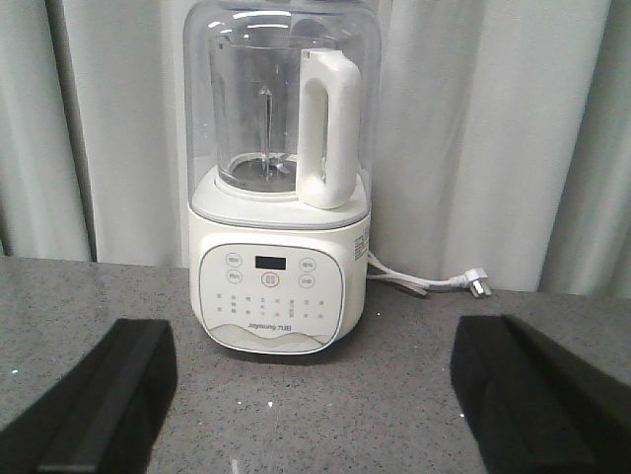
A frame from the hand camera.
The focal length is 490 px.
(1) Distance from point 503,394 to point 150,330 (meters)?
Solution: 0.068 m
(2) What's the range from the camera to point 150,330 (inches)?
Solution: 4.0 in
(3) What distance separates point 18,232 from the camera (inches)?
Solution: 28.3 in
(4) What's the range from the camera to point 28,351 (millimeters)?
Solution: 543 mm
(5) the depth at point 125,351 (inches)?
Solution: 3.7 in
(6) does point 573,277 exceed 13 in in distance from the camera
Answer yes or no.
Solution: Yes
